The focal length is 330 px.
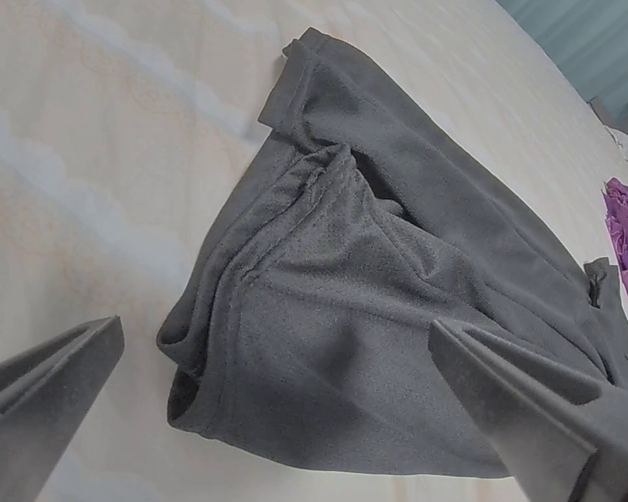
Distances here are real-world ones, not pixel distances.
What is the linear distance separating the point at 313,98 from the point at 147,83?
8.6 cm

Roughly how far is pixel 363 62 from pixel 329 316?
163 millimetres

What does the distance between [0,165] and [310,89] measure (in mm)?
148

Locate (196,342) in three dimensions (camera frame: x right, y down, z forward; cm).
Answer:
(-3.9, 3.2, 11.0)

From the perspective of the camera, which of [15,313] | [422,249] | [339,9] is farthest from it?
[339,9]

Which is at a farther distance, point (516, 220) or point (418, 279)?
point (516, 220)

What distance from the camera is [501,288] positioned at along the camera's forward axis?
0.210 metres

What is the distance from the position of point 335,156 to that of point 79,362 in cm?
13.3

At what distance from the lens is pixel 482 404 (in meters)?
0.079

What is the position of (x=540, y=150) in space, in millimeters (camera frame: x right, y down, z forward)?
(316, -120, 405)

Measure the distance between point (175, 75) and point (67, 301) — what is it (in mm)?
113

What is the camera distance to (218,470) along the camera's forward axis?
0.103 m

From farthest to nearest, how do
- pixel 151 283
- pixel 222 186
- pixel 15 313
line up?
pixel 222 186 → pixel 151 283 → pixel 15 313

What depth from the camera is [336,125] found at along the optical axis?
0.549 feet

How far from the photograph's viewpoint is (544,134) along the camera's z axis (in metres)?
0.453

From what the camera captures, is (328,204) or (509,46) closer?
(328,204)

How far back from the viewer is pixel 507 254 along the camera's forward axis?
0.225 meters

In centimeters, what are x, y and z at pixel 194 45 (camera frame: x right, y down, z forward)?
(-6.4, -10.9, 14.9)

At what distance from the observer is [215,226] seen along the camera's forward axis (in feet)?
0.425

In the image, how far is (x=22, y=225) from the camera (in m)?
0.086

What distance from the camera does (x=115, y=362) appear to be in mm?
91

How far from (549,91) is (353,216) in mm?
816
